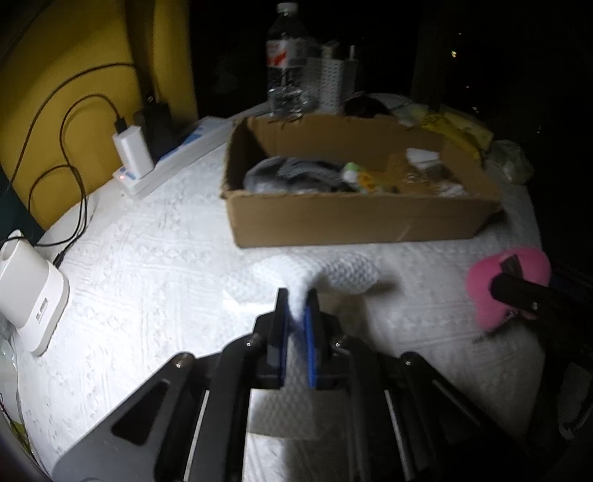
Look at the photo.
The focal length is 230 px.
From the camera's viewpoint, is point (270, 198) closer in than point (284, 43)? yep
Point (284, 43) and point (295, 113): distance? Point (284, 43) and point (295, 113) sit about 13.6 centimeters from each other.
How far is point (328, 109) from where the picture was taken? The distance from the camera to point (328, 109) is 42.4 centimeters.
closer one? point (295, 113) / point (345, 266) Comparing point (295, 113) with point (345, 266), the nearer to the camera is point (345, 266).
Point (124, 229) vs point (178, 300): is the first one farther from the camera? yep
